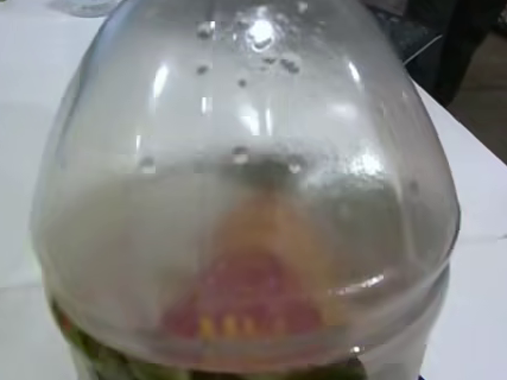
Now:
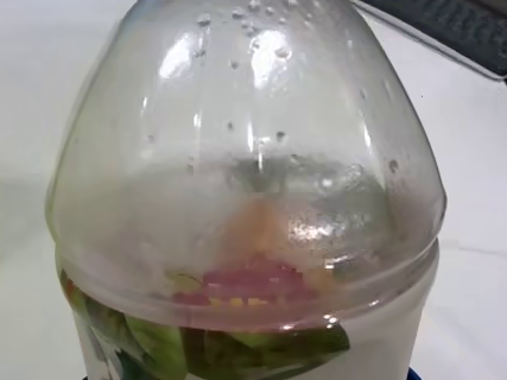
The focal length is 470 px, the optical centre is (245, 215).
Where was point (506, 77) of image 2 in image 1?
[403, 65]
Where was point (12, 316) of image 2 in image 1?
out of view
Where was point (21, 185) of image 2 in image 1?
out of view
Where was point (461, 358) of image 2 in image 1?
[470, 368]
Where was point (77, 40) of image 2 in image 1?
out of view
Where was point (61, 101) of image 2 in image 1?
out of view
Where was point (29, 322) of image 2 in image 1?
out of view
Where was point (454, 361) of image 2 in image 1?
[464, 375]
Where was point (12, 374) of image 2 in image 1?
out of view
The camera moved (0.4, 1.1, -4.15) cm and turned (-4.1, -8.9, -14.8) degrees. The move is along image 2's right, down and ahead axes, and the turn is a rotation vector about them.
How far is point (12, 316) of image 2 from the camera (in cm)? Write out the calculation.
Same point in image 1: out of view, so can't triangulate
Depth by eye ≈ 24.2 cm
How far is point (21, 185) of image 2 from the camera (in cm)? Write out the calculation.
Same point in image 1: out of view, so can't triangulate
Depth by eye ≈ 30.7 cm
